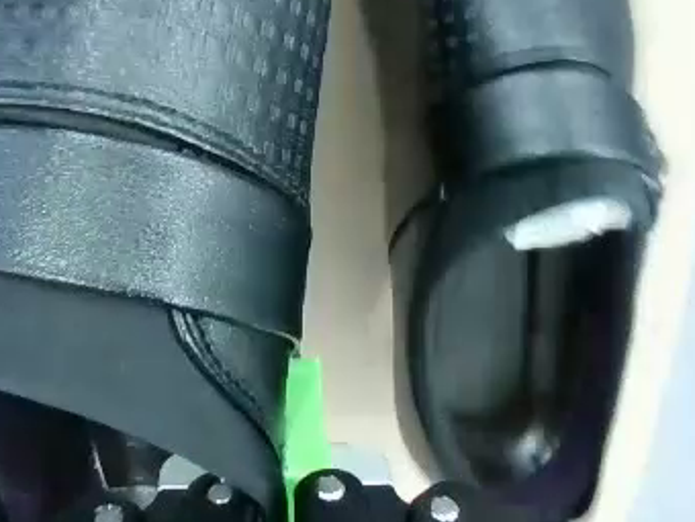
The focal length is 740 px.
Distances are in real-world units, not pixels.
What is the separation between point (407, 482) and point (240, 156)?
0.24 meters

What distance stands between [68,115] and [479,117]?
0.10m

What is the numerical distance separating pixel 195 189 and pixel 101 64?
0.072 feet

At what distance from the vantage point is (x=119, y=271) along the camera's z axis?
0.09 metres

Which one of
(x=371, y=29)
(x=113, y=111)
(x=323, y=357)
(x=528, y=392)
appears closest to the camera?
(x=113, y=111)

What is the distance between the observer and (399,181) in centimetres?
19.8

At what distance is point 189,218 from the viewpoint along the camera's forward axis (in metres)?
0.10

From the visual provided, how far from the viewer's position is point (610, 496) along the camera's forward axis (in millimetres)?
327

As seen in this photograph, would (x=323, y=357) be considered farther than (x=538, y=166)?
Yes

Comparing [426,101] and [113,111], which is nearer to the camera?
[113,111]

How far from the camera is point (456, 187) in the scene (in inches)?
6.78

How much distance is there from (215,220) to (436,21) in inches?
4.22

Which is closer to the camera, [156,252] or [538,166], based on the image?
[156,252]

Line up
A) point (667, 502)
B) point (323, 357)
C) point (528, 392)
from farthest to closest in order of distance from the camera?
point (667, 502)
point (323, 357)
point (528, 392)

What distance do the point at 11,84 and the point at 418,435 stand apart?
167 millimetres

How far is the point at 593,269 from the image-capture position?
21.7cm

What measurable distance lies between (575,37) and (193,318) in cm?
12.7

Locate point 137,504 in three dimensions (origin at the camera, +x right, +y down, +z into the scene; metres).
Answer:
(-0.032, 0.039, 0.111)

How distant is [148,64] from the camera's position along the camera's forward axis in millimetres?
99

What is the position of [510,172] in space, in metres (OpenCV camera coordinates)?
(0.037, -0.019, 0.166)

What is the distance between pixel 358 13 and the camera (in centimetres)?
23.8

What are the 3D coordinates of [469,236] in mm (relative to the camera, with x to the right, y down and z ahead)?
(28, -5, 172)

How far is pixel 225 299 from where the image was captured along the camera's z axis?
0.10 m
